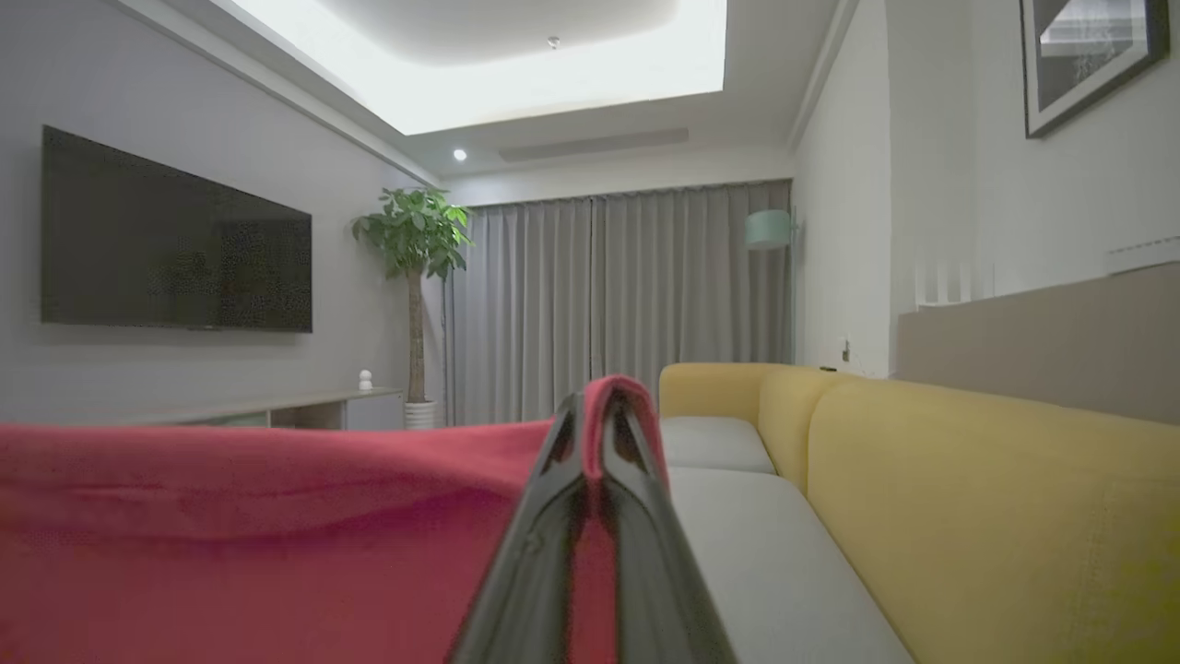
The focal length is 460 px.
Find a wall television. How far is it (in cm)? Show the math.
Location: (176, 249)
Edge pixels: (173, 328), (179, 170)
Size in pixels = sqrt((179 - 173)^2 + (328 - 170)^2) = 158 px
True size ≈ 70.8 cm
Depth = focal length * true size / size in pixels = 460 * 70.8 / 158 = 206.1 cm
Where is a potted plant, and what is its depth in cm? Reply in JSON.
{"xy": [415, 240], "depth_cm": 319.5}
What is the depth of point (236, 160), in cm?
231.1
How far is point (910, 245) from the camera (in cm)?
153.9
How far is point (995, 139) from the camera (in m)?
1.378
